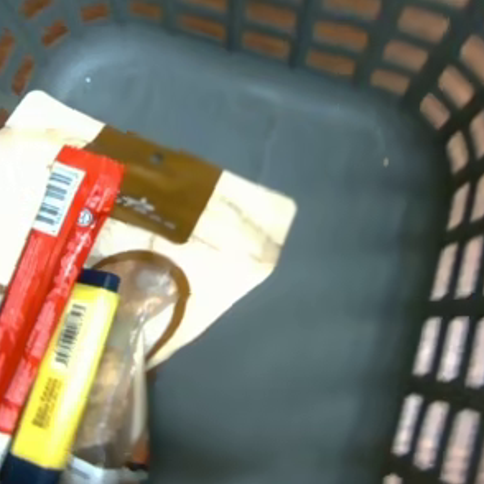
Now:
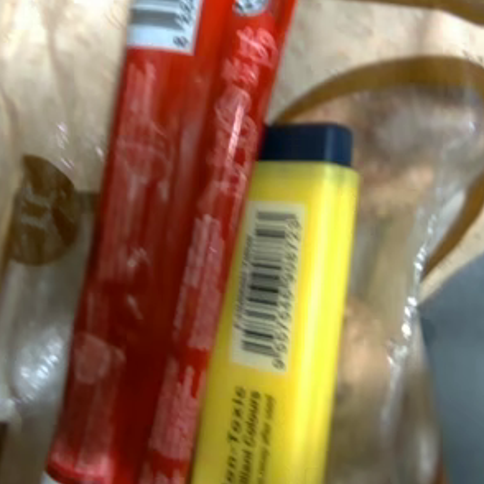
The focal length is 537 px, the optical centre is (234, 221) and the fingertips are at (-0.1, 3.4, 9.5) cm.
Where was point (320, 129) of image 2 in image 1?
[104, 274]
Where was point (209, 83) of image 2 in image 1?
[60, 249]
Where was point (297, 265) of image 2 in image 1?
[81, 328]
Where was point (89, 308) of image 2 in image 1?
out of view
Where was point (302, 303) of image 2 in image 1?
[81, 344]
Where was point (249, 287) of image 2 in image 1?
[62, 335]
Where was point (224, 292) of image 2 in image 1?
[52, 335]
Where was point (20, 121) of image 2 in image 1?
out of view
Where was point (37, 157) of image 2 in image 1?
out of view
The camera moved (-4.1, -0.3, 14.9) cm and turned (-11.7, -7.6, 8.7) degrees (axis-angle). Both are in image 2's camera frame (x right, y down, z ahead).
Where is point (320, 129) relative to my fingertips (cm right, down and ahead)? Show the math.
Same point in image 1: (104, 274)
Lens distortion: small
With the camera's turn undone = (104, 274) rotated by (11.7, 7.6, -8.7) degrees = (179, 178)
Shift in x = 179 − 320 = -141 px
Pixels from centre = 179 − 234 = -55 px
Depth = (focal length × move right − pixels from centre × move ahead) / shift = (537 × (-4.1) − (-55) × 14.9) / (-141) = (-2201.7 − (-819.5)) / (-141) = -1382.2 / (-141) = 9.8 cm
Right of the camera = (x − centre x) × depth / focal length = (320 − 234) × 9.8 / 537 = 1.6 cm
Down from the camera = (y − centre y) × depth / focal length = (129 − 221) × 9.8 / 537 = -1.7 cm
From the fingertips = (right, down, depth) − fingertips = (1.6, -1.7, 9.8) − (-0.1, 3.4, 9.5) = (1.7, -5.1, 0.3) cm
Would the fingertips close on that exact spot? no
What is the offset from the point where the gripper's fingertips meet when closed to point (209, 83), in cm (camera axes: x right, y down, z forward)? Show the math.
Same point in image 1: (60, 249)
Lens distortion: small
With the camera's turn undone = (60, 249) rotated by (11.7, 7.6, -8.7) degrees = (133, 160)
Shift in y = 160 − 83 = 77 px
Pixels from centre = 160 − 221 = -61 px
Depth = (focal length × move down − pixels from centre × move ahead) / shift = (537 × (-0.3) − (-61) × 14.9) / 77 = (-161.1 − (-908.9)) / 77 = 747.8 / 77 = 9.7 cm
Right of the camera = (x − centre x) × depth / focal length = (209 − 234) × 9.7 / 537 = -0.5 cm
Down from the camera = (y − centre y) × depth / focal length = (83 − 221) × 9.7 / 537 = -2.5 cm
From the fingertips = (right, down, depth) − fingertips = (-0.5, -2.5, 9.7) − (-0.1, 3.4, 9.5) = (-0.4, -5.9, 0.2) cm
Would the fingertips close on that exact spot? no
